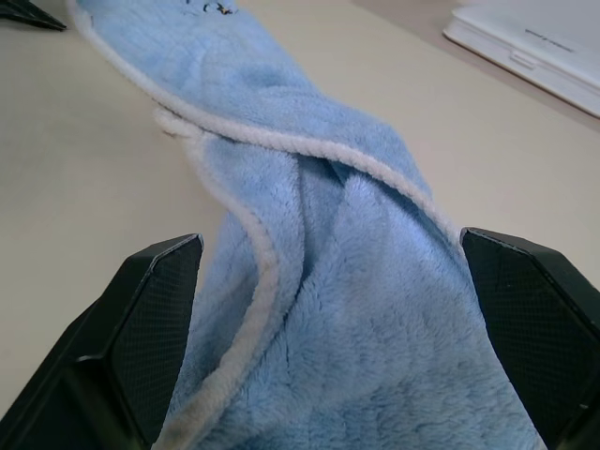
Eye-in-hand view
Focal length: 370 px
Prompt: What's the depth to point <487, 257>?
1: 3.5 inches
2: 1.8 inches
Response: 1: 3.5 inches

Prompt: What's the depth to point <464, 42>?
1: 97.0 inches
2: 14.6 inches
3: 51.7 inches
4: 27.5 inches
Response: 2: 14.6 inches

Prompt: What's the depth to point <337, 147>?
1: 3.0 inches
2: 6.1 inches
3: 8.7 inches
4: 4.3 inches
Response: 2: 6.1 inches

